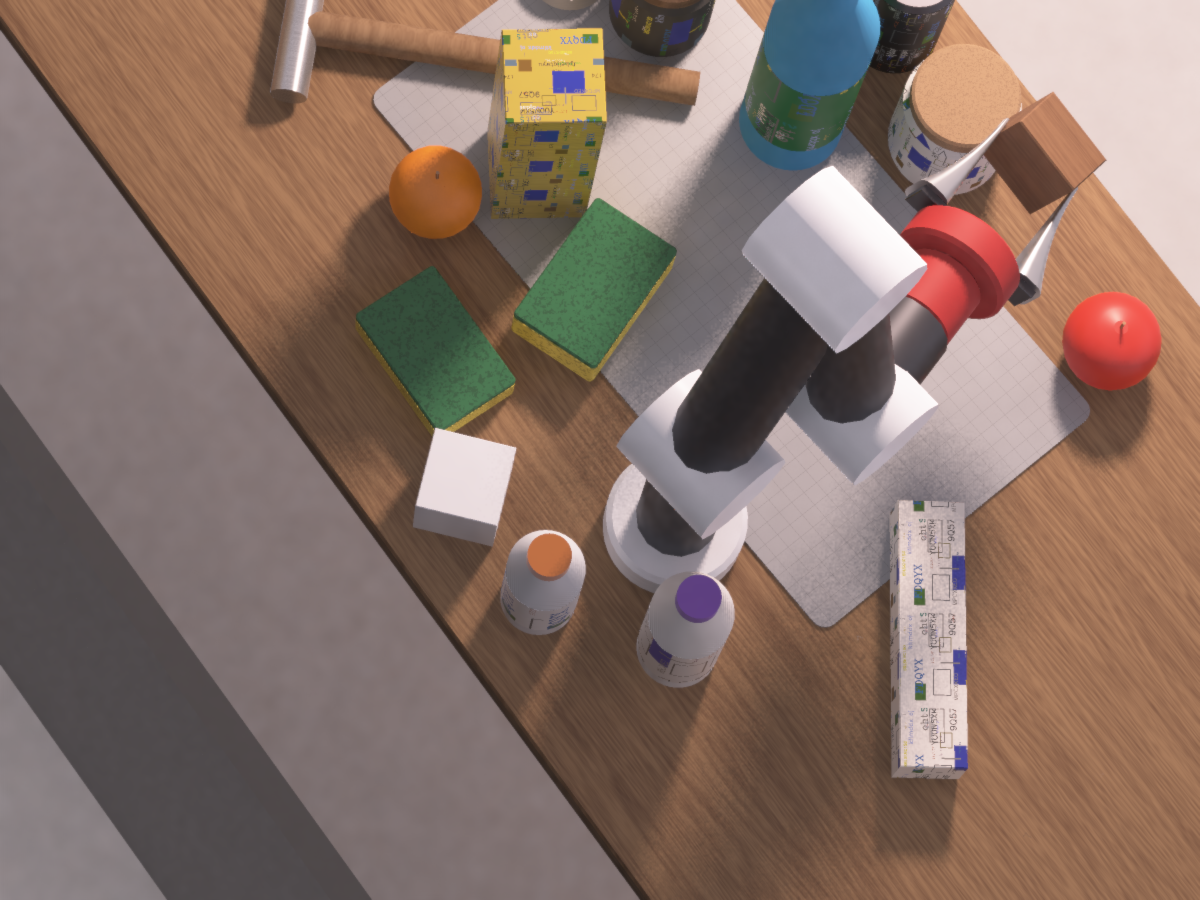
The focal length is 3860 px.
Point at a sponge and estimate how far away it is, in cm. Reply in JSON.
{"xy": [593, 289], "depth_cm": 272.3}
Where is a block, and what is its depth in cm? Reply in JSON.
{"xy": [463, 487], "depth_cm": 265.8}
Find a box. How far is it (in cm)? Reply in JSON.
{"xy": [546, 122], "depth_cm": 258.7}
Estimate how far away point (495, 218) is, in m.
2.770
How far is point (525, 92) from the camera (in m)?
2.592
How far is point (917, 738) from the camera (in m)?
2.651
